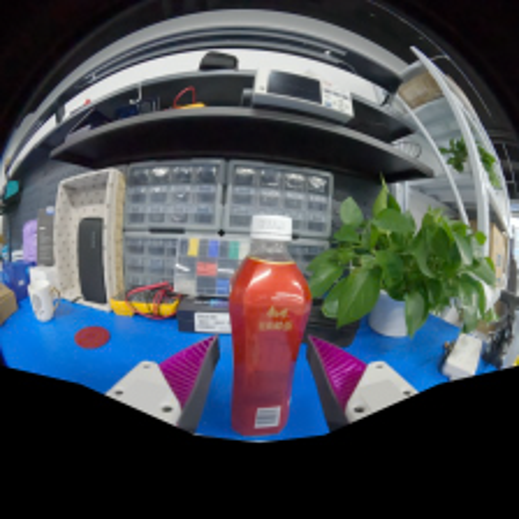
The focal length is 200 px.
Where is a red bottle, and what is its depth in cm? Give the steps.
Location: (269, 344)
Endpoints: (232, 325), (304, 325)
Apparent span = 304 - 232 = 72 px
Actual span ≈ 5.1 cm
Depth = focal length · actual span / apparent span = 200 · 5.1 / 72 = 14.2 cm
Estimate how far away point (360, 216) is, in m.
0.369
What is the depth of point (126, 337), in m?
0.310
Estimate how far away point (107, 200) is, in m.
0.352
